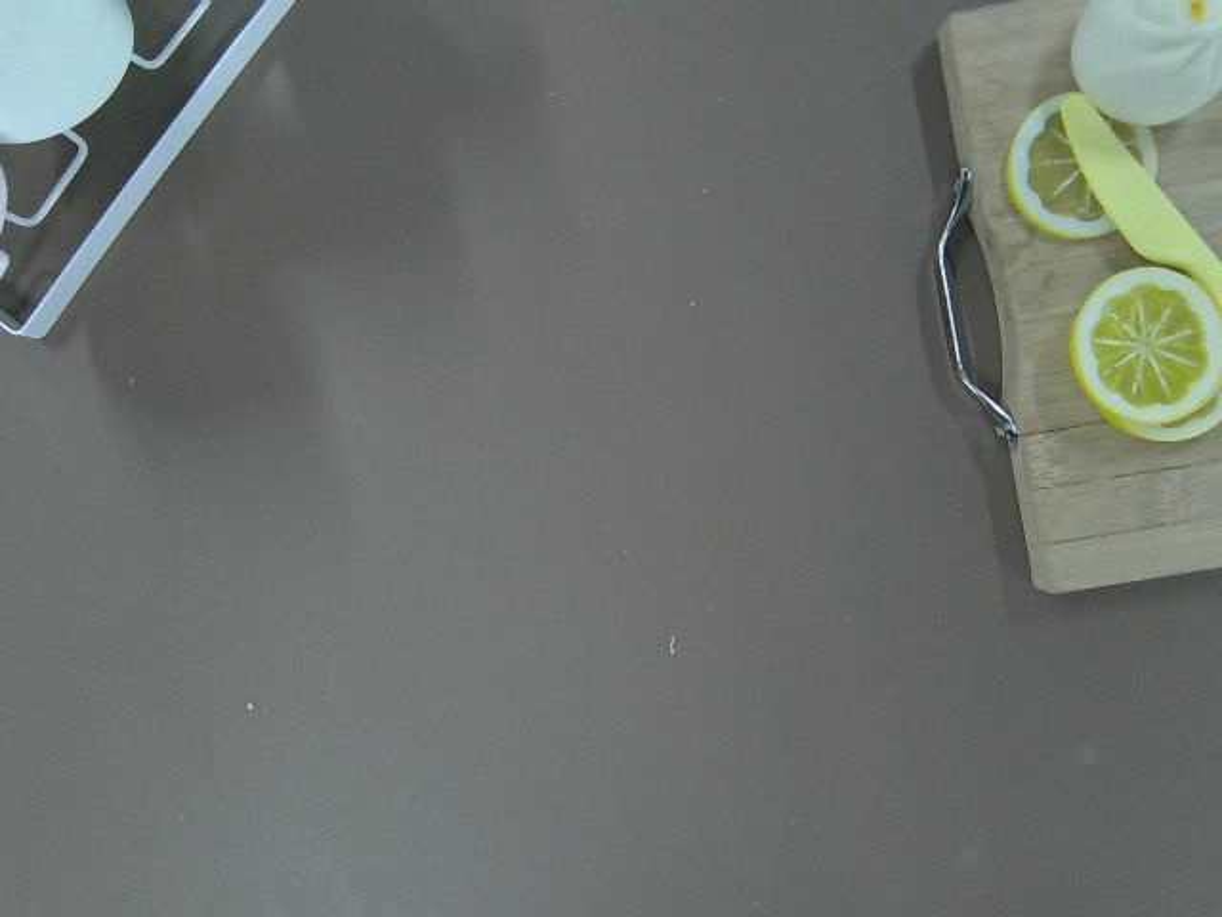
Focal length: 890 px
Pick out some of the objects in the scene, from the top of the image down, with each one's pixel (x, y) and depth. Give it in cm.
1. white plate: [60, 60], 30.7 cm
2. lemon slice: [1047, 186], 35.3 cm
3. white dish rack: [71, 193], 39.4 cm
4. yellow knife: [1152, 224], 34.5 cm
5. lemon slice: [1146, 346], 33.8 cm
6. wooden cutting board: [1100, 505], 35.4 cm

